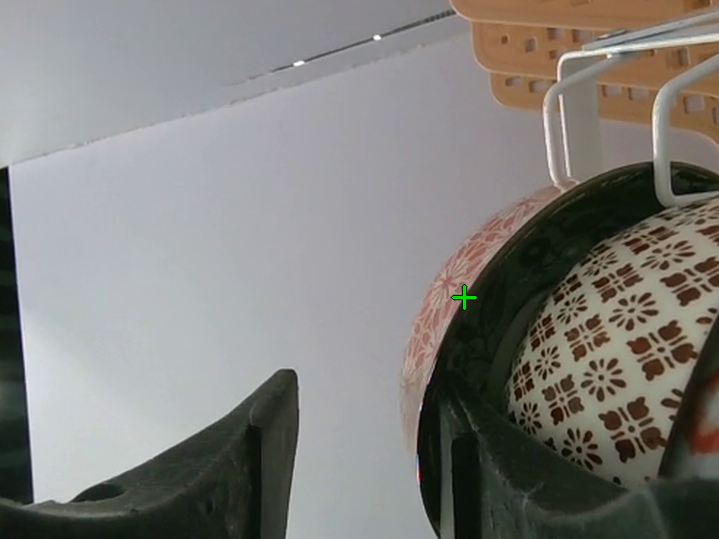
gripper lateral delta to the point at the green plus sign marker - right: 2.3 centimetres
